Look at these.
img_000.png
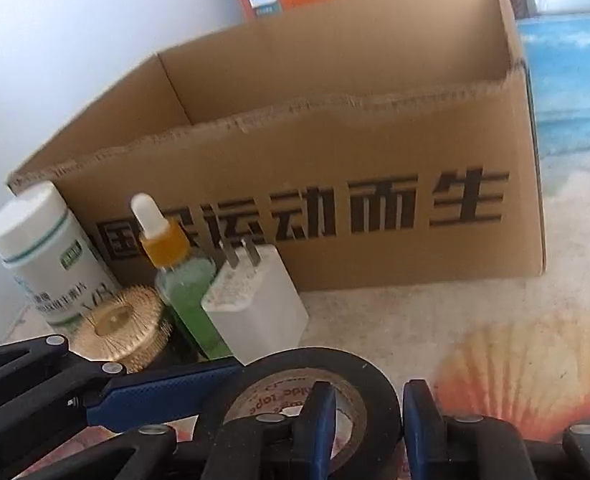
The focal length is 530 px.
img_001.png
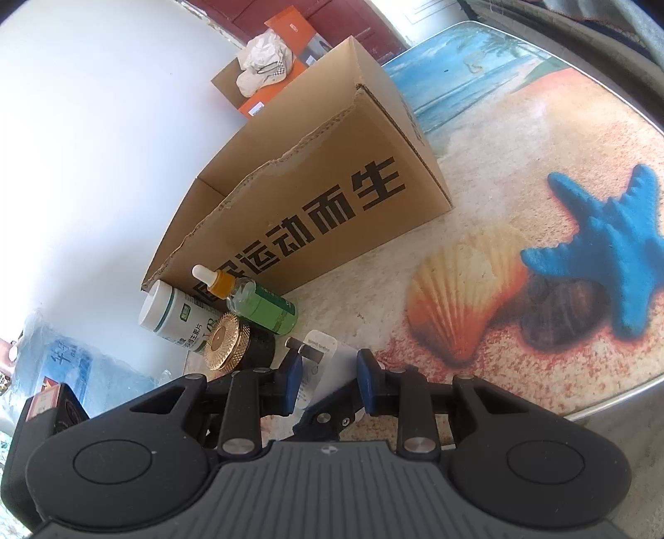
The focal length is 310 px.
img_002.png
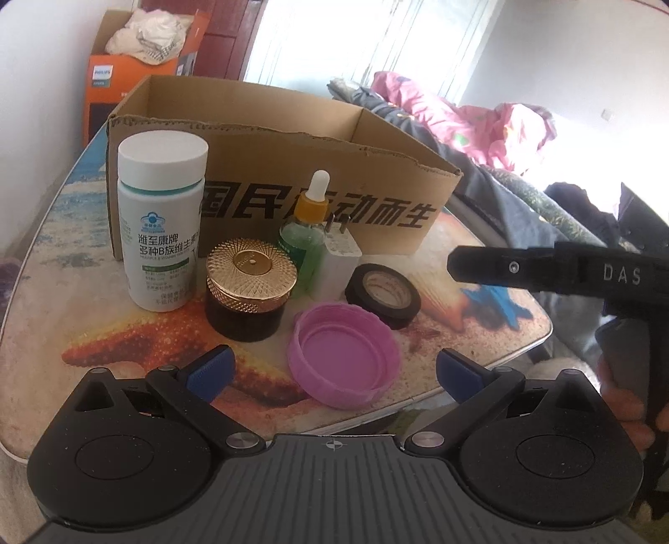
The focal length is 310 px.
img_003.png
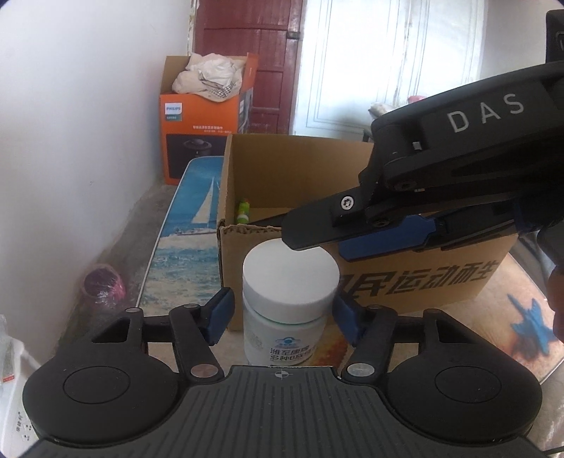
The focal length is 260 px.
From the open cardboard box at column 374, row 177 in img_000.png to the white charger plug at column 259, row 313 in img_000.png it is 7.9 cm.
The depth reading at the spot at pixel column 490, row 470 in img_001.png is 4.5 cm.
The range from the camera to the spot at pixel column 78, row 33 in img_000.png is 105.1 cm.
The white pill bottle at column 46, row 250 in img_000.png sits 26.9 cm from the camera.
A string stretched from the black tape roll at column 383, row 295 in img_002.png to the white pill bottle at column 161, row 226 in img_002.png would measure 18.0 cm.
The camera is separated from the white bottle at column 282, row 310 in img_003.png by 11.4 cm.
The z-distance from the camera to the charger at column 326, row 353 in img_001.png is 14.1 cm.
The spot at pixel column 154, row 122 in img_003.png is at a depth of 125.1 cm.
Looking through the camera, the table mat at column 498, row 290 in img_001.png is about 15.6 cm away.
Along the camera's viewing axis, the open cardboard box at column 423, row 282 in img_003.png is 21.2 cm out.
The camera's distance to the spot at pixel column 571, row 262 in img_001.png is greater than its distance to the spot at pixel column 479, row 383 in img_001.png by 4.9 cm.
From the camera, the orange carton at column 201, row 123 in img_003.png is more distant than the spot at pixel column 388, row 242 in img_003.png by 104.6 cm.
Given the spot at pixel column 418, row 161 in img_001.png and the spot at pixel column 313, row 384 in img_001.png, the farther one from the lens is the spot at pixel column 418, row 161 in img_001.png.
